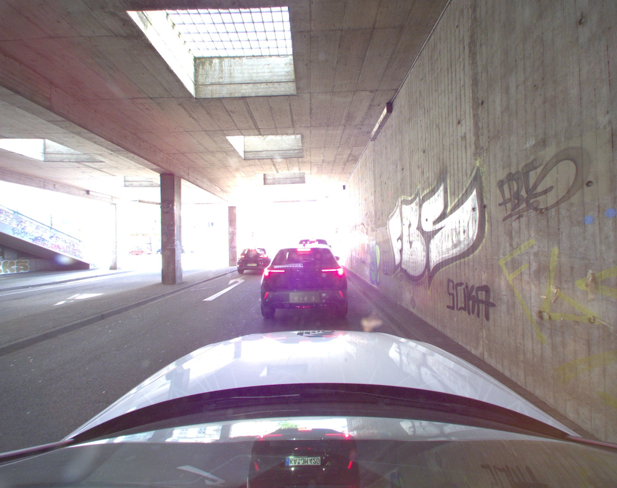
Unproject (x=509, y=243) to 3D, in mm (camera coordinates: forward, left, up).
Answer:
(2405, -2046, -7)

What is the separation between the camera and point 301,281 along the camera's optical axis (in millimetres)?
4543

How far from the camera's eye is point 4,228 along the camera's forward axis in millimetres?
11245

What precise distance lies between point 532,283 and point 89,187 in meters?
18.5

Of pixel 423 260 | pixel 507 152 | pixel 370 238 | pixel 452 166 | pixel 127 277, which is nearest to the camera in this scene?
pixel 507 152

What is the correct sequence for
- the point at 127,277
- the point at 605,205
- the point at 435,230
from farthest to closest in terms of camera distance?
the point at 127,277 → the point at 435,230 → the point at 605,205

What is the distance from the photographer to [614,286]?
1.57m

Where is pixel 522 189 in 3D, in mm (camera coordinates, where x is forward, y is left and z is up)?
(2218, -2018, 502)

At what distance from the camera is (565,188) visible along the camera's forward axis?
1864 millimetres

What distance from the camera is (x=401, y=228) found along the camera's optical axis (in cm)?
525

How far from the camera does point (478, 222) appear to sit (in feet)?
9.20

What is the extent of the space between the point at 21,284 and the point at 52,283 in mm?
919

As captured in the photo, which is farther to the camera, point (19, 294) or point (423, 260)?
point (19, 294)

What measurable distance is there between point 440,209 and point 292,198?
13822 mm

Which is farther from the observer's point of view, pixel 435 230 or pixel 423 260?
pixel 423 260

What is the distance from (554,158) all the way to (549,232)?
0.61 metres

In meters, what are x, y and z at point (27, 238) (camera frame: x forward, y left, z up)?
(12.20, 15.06, 0.20)

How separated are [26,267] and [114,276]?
5680 millimetres

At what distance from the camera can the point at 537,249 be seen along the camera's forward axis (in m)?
2.10

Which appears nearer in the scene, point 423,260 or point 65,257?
point 423,260

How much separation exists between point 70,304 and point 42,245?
37.9ft

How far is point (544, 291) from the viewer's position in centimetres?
203

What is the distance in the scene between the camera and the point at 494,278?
2599 millimetres
